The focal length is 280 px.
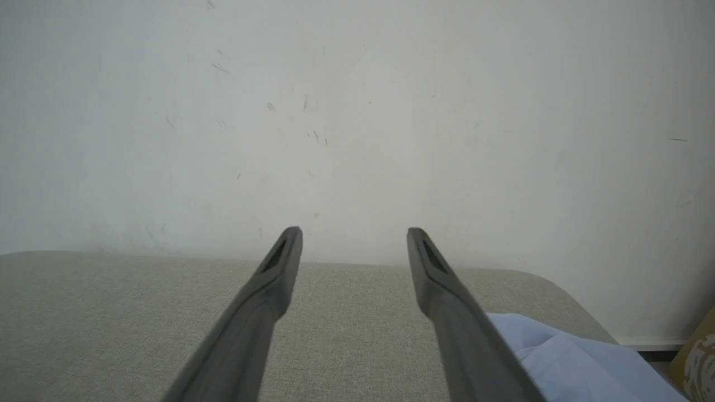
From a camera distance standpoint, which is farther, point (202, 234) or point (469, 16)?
point (202, 234)

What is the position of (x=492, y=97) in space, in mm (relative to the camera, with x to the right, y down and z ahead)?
(236, -177, 473)

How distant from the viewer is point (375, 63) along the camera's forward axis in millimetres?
462

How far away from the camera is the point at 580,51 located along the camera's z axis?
0.438 metres

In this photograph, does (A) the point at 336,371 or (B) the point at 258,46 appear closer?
(A) the point at 336,371

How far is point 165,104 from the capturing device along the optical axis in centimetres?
51.0

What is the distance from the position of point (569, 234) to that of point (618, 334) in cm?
34.6

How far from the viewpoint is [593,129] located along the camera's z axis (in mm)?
483

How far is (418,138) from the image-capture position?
508mm

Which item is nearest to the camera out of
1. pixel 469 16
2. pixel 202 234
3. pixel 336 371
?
pixel 336 371

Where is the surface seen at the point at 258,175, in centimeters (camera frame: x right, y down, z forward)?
(-19.6, -4.9, 55.7)

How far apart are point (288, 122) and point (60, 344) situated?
1.418ft

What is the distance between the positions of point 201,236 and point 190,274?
20.8 cm

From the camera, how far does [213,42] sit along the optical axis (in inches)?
18.26

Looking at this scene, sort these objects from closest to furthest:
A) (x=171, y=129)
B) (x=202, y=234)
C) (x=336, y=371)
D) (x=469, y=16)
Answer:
(x=336, y=371) → (x=469, y=16) → (x=171, y=129) → (x=202, y=234)

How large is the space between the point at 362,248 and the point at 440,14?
456mm

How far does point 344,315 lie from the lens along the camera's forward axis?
35.7cm

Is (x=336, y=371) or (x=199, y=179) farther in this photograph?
(x=199, y=179)

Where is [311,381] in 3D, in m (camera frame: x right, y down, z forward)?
(-0.044, 0.181, 0.273)

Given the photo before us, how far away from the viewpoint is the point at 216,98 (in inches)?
19.70

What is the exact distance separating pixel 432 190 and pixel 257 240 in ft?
1.295

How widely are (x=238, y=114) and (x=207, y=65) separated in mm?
94

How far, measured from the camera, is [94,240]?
2.148 feet
